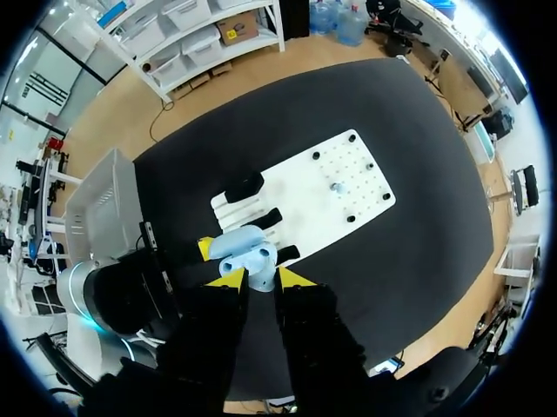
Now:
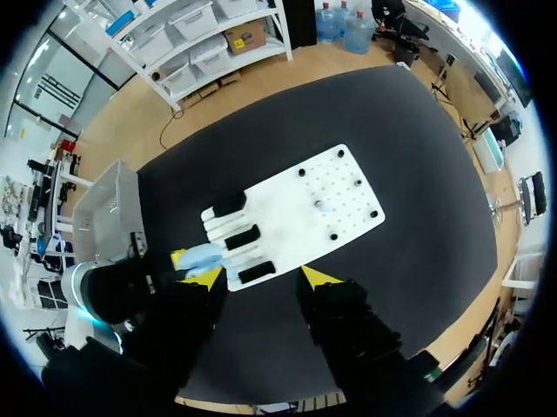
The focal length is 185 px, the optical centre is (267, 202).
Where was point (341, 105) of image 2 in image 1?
[348, 93]
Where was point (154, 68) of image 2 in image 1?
[145, 59]
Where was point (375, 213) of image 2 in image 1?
[387, 195]
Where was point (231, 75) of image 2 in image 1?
[222, 65]
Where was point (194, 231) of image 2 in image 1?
[205, 219]
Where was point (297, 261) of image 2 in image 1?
[318, 244]
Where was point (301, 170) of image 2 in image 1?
[316, 153]
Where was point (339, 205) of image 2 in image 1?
[354, 188]
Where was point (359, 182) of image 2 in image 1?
[371, 165]
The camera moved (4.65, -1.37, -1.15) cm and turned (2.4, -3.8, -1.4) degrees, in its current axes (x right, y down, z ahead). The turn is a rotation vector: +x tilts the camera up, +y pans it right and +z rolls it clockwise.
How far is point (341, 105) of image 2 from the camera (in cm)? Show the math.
Match in image 1: (348, 93)
Lens distortion: too large to triangulate
Estimated depth: about 32.6 cm
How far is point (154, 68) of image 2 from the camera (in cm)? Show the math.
Match in image 1: (145, 59)
Lens distortion: too large to triangulate
Estimated depth: about 87.7 cm
